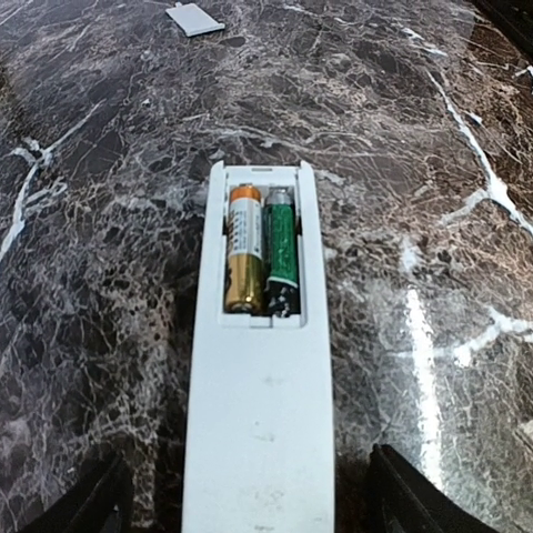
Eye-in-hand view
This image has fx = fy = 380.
Retreating from the gold battery seen at (244,221): gripper down or up in the image?
Answer: down
If the gripper travels 3 cm the way it's pointing, do its fingertips pass the point level with the gold battery seen at (244,221)?
Answer: No
Does a forward translation of 6 cm carry the gripper's fingertips past the point level with the green battery seen at (281,291)?
Answer: Yes
robot gripper, avoid the green battery seen at (281,291): which vertical image direction?
Answer: down
